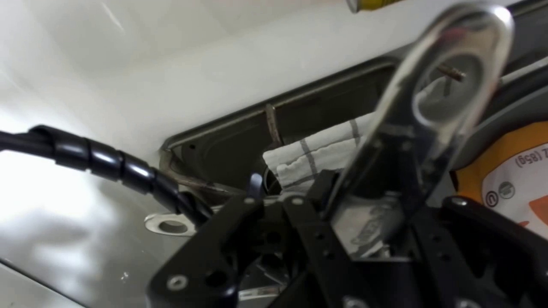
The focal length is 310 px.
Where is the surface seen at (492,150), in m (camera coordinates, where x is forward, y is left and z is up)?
(0.225, -0.156, 0.003)

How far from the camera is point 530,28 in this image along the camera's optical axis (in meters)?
0.213

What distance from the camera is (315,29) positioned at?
215mm

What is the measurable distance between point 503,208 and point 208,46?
231 millimetres

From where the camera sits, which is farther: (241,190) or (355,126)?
(241,190)

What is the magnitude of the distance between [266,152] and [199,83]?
0.243 ft

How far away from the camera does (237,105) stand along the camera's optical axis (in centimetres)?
25.2

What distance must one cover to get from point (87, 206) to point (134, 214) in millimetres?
46

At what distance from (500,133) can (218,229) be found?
214mm

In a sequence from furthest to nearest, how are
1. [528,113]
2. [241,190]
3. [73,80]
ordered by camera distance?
[241,190] > [73,80] > [528,113]

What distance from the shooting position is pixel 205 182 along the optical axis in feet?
0.933

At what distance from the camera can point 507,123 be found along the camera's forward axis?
21.4 centimetres

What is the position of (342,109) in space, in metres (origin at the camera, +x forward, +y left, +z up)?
(0.253, -0.054, 0.037)

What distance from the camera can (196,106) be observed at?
25.3 cm

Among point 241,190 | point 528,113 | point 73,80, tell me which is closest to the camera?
point 528,113

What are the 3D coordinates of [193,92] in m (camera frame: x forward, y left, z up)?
(0.245, 0.064, 0.049)

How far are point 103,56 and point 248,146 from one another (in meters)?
0.130

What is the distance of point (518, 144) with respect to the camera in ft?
0.692

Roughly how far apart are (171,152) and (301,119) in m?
0.120

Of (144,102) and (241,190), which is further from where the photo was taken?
(241,190)

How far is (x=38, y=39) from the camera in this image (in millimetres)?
215

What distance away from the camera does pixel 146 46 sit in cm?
22.2

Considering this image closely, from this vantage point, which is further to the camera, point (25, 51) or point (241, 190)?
point (241, 190)
